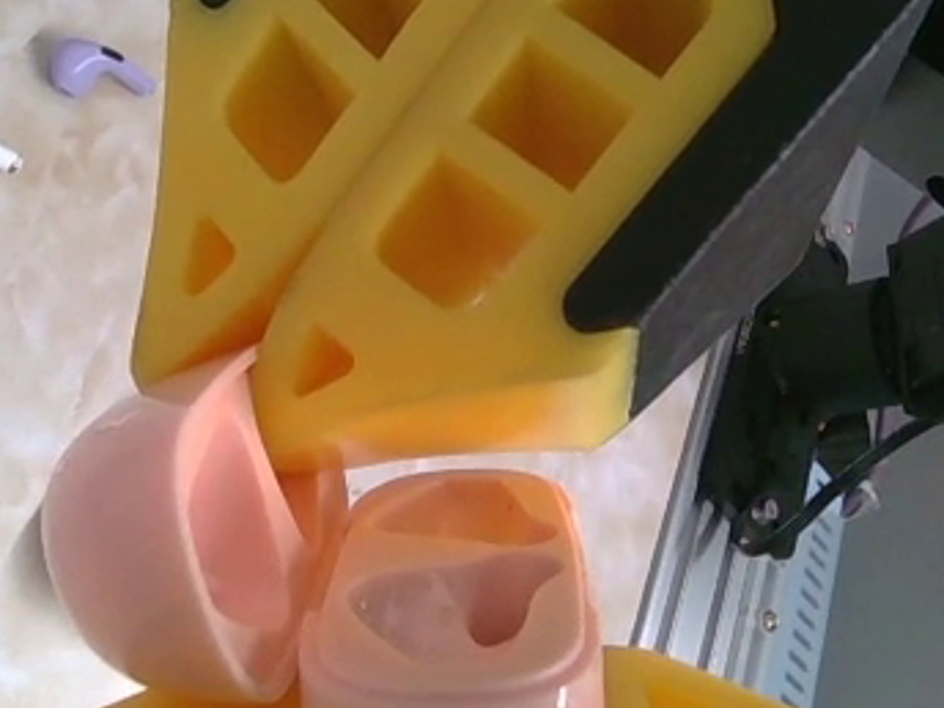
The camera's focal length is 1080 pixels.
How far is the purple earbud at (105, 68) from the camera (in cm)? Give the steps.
Real size ≈ 2.6 cm
Endpoints: (50, 68), (141, 68)
Size in the image = 141 − 50 = 91 px
Depth = focal length × real size ÷ size in the image = 1080 × 2.6 ÷ 91 = 30.9 cm
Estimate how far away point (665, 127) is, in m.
0.078
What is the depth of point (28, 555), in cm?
27.8
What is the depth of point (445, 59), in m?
0.085
